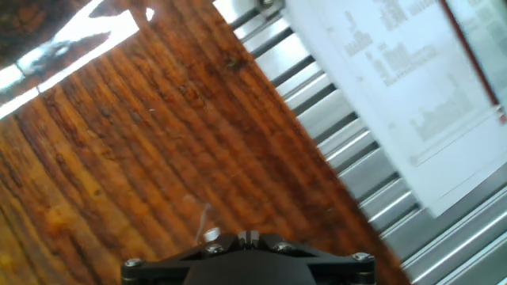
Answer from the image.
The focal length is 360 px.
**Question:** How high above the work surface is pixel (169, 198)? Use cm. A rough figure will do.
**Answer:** Approximately 0 centimetres

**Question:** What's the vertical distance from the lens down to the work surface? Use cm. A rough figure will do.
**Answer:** Approximately 38 centimetres

